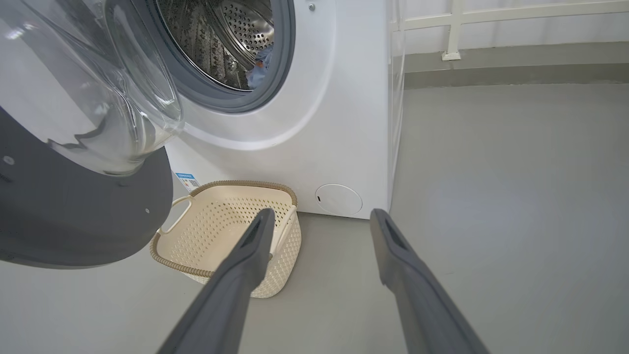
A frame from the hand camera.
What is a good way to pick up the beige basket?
Grip it by a handle or the rim.
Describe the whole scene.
A white front-loading machine stands on a smooth grey floor with its round door open. A beige basket with small holes sits in front of it, and two dark gripper fingers reach in from the bottom of the view. A pale railing runs along the back.
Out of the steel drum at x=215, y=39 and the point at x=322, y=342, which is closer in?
The point at x=322, y=342
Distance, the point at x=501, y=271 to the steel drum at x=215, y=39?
823mm
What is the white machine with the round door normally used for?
Washing clothes.
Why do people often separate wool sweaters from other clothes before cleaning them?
Wool can shrink or lose its shape.
